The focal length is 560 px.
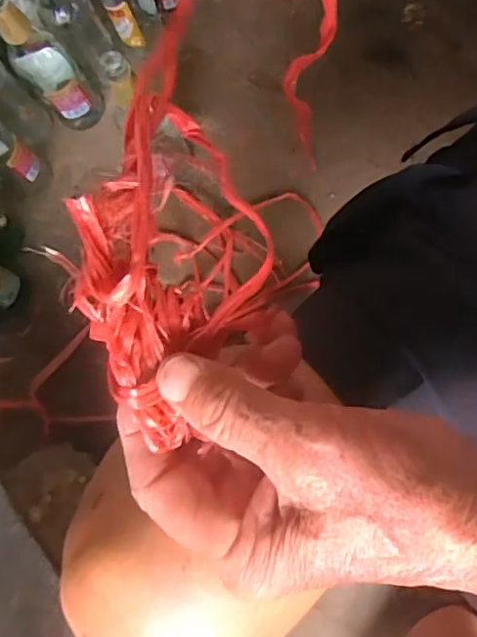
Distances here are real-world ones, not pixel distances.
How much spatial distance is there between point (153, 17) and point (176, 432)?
0.79 m

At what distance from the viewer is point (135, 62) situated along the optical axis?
0.88 m

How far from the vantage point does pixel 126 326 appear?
22.2cm

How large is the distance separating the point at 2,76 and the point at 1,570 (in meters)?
0.56

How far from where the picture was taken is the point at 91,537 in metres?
0.28

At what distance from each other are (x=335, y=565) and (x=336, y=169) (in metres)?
0.68

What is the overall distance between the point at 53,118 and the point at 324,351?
716 mm

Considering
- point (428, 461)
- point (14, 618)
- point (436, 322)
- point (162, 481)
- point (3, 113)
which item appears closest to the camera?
point (428, 461)

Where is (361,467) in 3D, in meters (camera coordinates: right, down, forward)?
(0.041, 0.048, 0.188)

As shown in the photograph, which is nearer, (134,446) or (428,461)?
(428,461)

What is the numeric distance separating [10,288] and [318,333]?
23.41 inches

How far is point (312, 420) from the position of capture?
0.638ft

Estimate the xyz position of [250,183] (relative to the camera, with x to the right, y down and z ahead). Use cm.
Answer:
(2.0, -19.7, 79.9)

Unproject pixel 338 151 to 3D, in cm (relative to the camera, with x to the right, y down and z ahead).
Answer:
(15.1, -25.1, 80.3)

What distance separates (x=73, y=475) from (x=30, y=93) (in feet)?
1.72

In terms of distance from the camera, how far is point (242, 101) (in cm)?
83.4

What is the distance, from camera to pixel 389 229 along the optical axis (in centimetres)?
32.8

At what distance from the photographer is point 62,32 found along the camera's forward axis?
2.423ft

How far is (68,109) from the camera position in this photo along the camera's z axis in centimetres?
78.8

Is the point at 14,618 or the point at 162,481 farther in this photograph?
the point at 14,618

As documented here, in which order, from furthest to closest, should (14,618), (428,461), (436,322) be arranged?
(14,618) → (436,322) → (428,461)

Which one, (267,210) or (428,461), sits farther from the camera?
(267,210)

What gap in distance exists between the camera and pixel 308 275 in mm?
767
